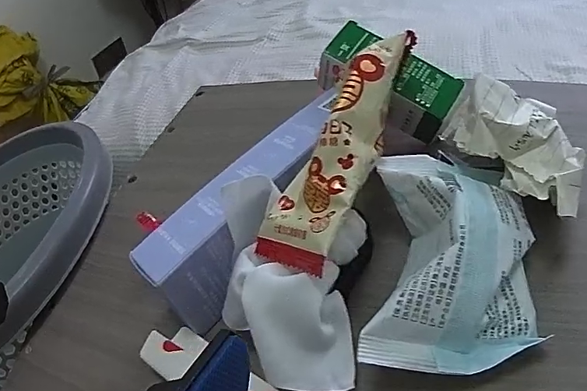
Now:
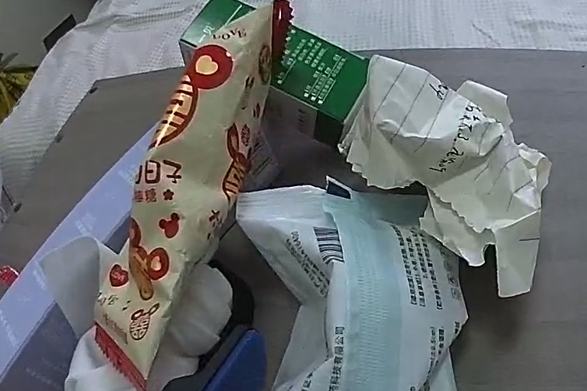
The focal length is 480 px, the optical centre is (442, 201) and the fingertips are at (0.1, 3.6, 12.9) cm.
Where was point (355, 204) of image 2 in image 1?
[458, 168]
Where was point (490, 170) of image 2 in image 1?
[550, 147]
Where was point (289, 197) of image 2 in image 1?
[413, 160]
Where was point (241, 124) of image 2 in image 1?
[385, 109]
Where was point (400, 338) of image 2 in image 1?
[496, 241]
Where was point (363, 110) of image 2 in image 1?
[466, 108]
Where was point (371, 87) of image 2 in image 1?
[475, 91]
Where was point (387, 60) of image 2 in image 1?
[483, 77]
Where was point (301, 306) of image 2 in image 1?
[414, 238]
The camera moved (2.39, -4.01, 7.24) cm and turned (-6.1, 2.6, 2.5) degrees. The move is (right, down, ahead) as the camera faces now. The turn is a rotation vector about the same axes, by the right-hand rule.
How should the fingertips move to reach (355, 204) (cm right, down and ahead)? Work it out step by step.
In image 1: (458, 168)
Lens distortion: small
Without the rotation = (458, 168) rotated by (6.1, -2.6, -2.5) degrees = (434, 116)
Disparity in y = 116 − 204 = -88 px
Pixels from centre = 116 − 201 = -85 px
Depth = (focal length × move down − pixels from centre × move ahead) ÷ disparity = (480 × (-4.01) − (-85) × 7.24) ÷ (-88) = (-1924.8 − (-615.4)) ÷ (-88) = -1309.4 ÷ (-88) = 14.9 cm
Right of the camera = (x − centre x) × depth ÷ focal length = (355 − 442) × 14.9 ÷ 480 = -2.7 cm
Down from the camera = (y − centre y) × depth ÷ focal length = (204 − 201) × 14.9 ÷ 480 = 0.1 cm
From the fingertips = (right, down, depth) − fingertips = (-2.7, 0.1, 14.9) − (0.1, 3.6, 12.9) = (-2.8, -3.5, 2.0) cm
Would closing now pinch that exact spot? no
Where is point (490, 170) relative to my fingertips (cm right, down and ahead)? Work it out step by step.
In image 1: (550, 147)
Lens distortion: small
Without the rotation = (550, 147) rotated by (6.1, -2.6, -2.5) degrees = (525, 91)
Disparity in y = 91 − 170 = -79 px
Pixels from centre = 91 − 201 = -110 px
Depth = (focal length × move down − pixels from centre × move ahead) ÷ disparity = (480 × (-4.01) − (-110) × 7.24) ÷ (-79) = (-1924.8 − (-796.4)) ÷ (-79) = -1128.4 ÷ (-79) = 14.3 cm
Right of the camera = (x − centre x) × depth ÷ focal length = (490 − 442) × 14.3 ÷ 480 = 1.4 cm
Down from the camera = (y − centre y) × depth ÷ focal length = (170 − 201) × 14.3 ÷ 480 = -0.9 cm
From the fingertips = (right, down, depth) − fingertips = (1.4, -0.9, 14.3) − (0.1, 3.6, 12.9) = (1.3, -4.5, 1.4) cm
Would closing now pinch that exact spot? no
